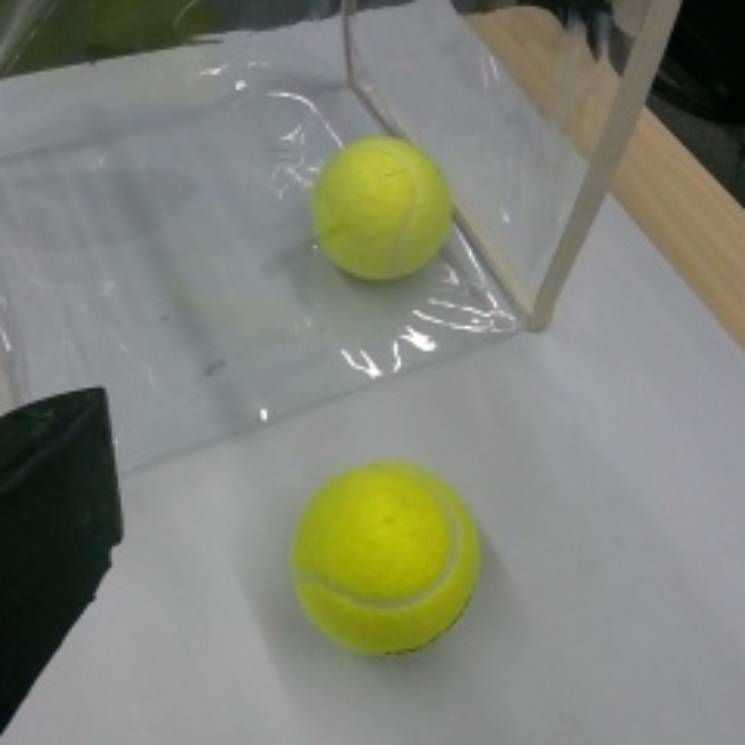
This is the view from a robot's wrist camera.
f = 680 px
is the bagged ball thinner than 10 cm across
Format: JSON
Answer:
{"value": true}
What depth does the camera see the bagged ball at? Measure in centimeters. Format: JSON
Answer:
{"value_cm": 29.4}
